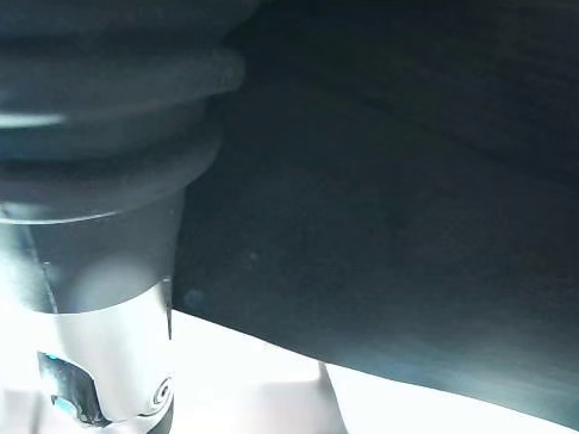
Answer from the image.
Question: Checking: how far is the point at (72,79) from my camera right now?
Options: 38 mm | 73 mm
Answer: 73 mm

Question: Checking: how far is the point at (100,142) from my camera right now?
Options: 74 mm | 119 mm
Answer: 74 mm

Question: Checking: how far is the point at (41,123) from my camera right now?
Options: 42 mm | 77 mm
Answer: 77 mm

